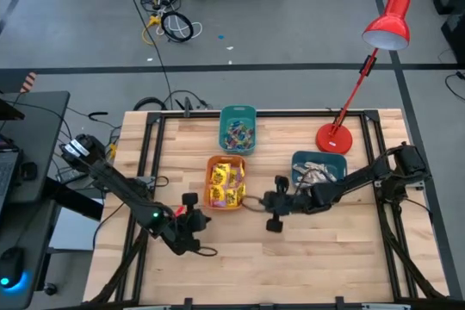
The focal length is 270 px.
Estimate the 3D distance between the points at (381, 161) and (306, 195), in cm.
22.6
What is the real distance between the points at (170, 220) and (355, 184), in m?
0.521
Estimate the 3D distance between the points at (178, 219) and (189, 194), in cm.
8.8
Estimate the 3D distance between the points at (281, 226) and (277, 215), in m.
0.038
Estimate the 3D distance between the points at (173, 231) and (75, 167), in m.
0.296
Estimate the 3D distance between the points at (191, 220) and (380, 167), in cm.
55.9
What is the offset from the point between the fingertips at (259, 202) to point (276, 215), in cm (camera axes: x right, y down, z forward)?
5.7, 2.9, -7.4
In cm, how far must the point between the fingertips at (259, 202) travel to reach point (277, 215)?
10.1
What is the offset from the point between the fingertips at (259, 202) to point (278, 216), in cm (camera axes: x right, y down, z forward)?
6.2, 3.2, -7.6
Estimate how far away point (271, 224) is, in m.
0.868
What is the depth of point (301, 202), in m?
0.775
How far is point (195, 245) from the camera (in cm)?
86.7
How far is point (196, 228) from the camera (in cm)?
83.1
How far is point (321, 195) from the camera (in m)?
0.781
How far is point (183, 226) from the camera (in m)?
0.846
